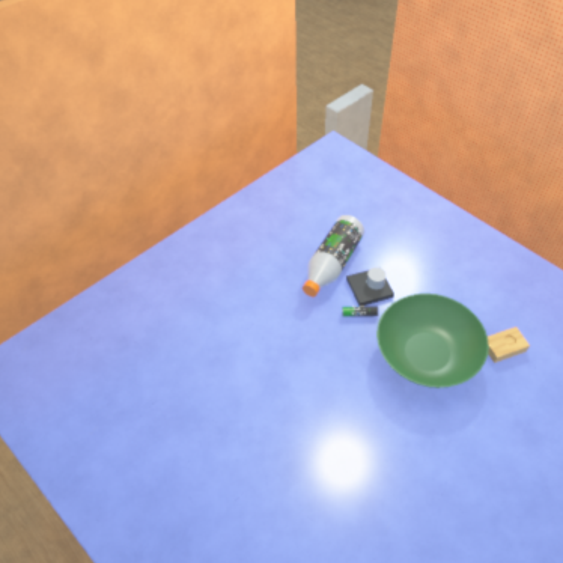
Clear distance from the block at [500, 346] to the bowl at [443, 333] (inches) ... 0.8 inches
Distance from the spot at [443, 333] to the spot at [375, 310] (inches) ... 4.9 inches
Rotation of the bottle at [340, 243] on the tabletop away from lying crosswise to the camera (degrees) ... 61 deg
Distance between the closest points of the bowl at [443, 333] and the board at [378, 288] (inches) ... 1.9 inches
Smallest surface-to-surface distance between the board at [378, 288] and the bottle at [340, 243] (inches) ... 0.5 inches
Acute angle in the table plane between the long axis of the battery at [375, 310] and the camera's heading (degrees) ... 87 deg
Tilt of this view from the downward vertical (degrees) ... 38 deg
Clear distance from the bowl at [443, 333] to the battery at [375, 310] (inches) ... 1.2 inches
